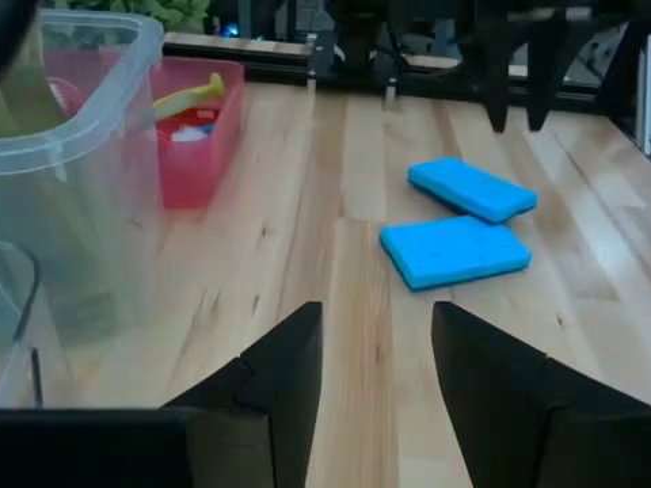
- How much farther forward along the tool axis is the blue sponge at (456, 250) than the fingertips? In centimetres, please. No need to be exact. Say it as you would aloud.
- Twenty-two centimetres
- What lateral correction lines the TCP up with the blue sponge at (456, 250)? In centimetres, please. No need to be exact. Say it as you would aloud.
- Right eight centimetres
